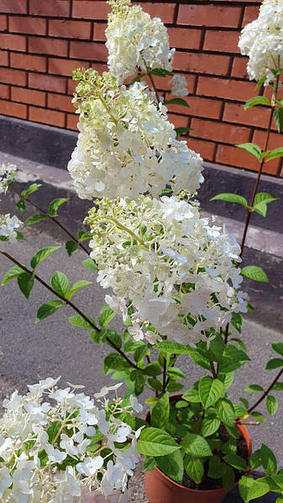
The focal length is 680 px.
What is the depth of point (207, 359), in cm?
144.5
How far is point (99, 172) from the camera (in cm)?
135.8
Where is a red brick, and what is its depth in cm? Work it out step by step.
Position in the image: (209, 15)
Opposite edges: (178, 14), (239, 17)
Size in the image = √((239 − 178)² + (17 − 14)²) = 61 px
Actual size ≈ 22.9 cm
Depth = focal length × actual size ÷ size in the image = 680 × 22.9 ÷ 61 = 255.3 cm
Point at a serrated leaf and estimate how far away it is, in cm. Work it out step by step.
Position in the image: (156, 442)
Opposite edges: (138, 439), (180, 447)
Size in the image = √((180 − 138)² + (447 − 439)²) = 43 px
Actual size ≈ 7.7 cm
Depth = focal length × actual size ÷ size in the image = 680 × 7.7 ÷ 43 = 121.8 cm
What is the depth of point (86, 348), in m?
2.391
